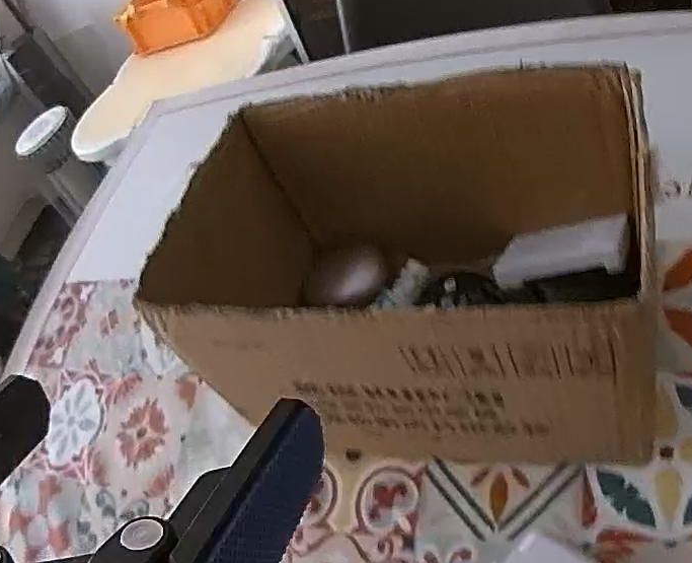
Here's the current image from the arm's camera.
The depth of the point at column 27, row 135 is 156.2 cm.
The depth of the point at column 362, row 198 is 39.2 cm.
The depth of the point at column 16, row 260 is 201.9 cm.
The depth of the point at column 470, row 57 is 58.0 cm.
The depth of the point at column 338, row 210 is 40.9 cm.
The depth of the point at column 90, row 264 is 62.2 cm.
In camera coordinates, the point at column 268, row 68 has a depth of 133.5 cm.
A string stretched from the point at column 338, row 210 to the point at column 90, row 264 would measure 34.4 cm.
